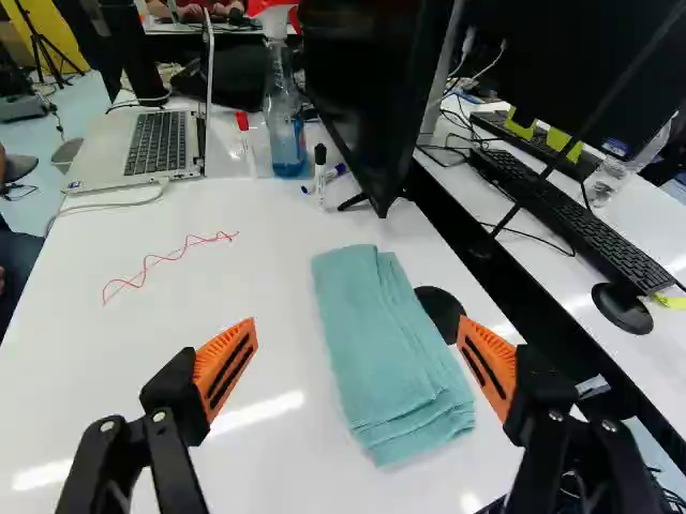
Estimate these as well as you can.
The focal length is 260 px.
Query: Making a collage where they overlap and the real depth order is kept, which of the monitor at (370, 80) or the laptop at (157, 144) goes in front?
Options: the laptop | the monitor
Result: the monitor
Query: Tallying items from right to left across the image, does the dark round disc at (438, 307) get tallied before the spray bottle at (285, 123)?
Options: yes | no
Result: yes
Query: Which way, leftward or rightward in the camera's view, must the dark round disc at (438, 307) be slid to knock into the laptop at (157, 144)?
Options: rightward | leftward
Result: leftward
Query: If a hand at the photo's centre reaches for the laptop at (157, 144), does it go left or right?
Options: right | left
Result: left
